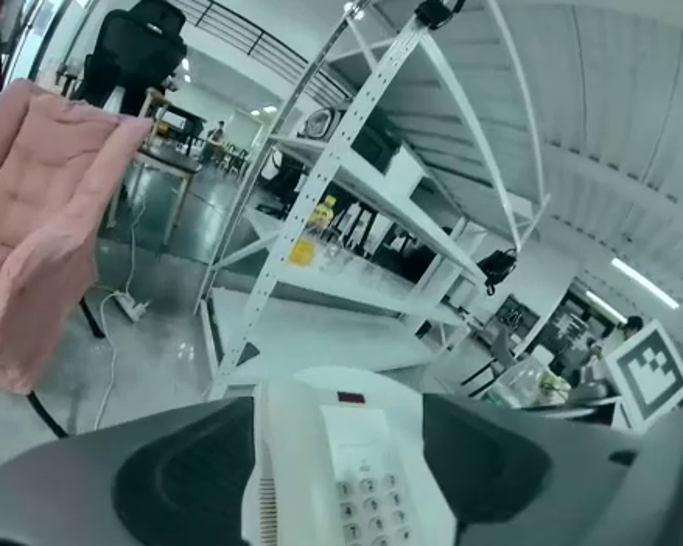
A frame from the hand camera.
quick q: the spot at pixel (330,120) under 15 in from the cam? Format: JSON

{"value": false}

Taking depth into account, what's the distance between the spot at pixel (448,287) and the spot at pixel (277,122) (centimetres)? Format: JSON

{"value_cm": 215.5}

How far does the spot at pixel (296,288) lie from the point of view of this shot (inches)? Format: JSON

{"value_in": 59.7}

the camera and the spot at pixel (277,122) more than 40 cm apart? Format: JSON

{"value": true}

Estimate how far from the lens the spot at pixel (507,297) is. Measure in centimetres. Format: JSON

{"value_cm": 433.1}

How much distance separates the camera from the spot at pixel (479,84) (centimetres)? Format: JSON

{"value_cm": 94.6}

